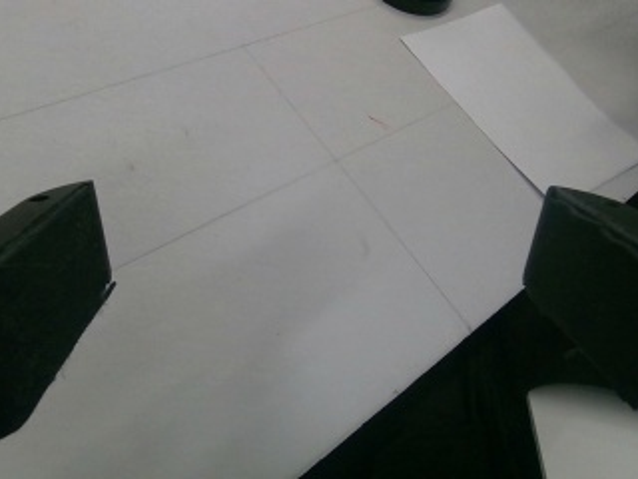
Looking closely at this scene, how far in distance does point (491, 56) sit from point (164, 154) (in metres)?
0.236

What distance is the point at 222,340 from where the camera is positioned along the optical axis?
17.3 cm

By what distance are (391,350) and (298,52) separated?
18.0 cm

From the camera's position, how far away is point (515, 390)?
0.810 feet

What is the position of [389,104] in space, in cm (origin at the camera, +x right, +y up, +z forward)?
(4.2, 8.0, 26.0)

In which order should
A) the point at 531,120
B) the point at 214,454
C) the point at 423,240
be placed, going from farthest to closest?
the point at 531,120 > the point at 423,240 > the point at 214,454

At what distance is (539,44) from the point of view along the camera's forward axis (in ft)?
1.080

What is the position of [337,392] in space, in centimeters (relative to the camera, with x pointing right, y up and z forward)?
(0.7, -6.2, 17.7)

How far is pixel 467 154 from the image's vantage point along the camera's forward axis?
25.9 centimetres

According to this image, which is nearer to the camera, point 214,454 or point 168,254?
point 214,454

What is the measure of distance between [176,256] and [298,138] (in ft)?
0.301

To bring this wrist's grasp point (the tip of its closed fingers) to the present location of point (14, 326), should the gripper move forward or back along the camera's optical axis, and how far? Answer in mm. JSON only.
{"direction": "back", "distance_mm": 49}

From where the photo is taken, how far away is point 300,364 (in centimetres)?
17.8

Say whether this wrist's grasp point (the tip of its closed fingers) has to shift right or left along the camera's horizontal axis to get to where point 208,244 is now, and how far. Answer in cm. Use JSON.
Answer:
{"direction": "left", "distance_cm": 4.6}

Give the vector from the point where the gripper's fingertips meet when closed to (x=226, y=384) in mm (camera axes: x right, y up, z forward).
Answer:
(-33, -61, 58)

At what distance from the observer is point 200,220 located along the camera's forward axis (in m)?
0.193

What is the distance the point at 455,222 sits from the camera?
23.3 cm

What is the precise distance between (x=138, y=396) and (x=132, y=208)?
8.0 cm

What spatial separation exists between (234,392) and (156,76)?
0.542 feet

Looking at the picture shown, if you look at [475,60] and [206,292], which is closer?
[206,292]

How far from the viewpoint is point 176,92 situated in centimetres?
22.2

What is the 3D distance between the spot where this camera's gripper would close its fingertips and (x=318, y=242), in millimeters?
98

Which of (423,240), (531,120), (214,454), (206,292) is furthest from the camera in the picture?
(531,120)

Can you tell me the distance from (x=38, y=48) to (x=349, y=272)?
194 millimetres

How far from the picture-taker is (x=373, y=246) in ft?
0.698

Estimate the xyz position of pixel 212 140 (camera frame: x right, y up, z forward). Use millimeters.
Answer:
(-54, 50, 215)
